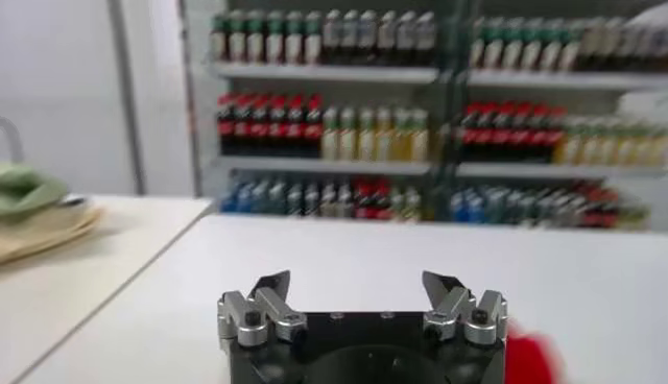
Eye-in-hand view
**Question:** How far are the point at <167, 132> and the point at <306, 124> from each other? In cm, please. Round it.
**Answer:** 108 centimeters

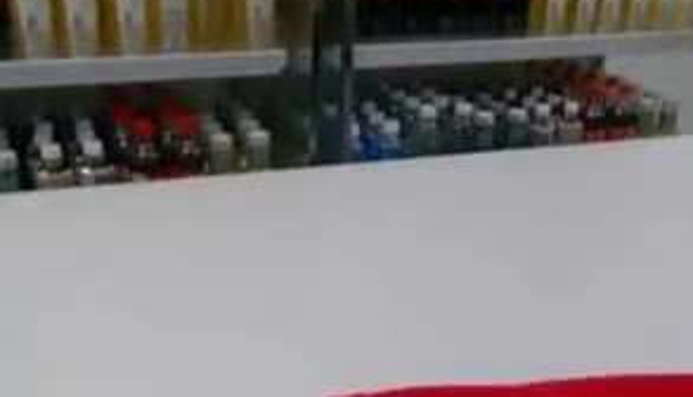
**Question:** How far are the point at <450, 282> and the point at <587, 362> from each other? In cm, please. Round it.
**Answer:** 9 centimeters

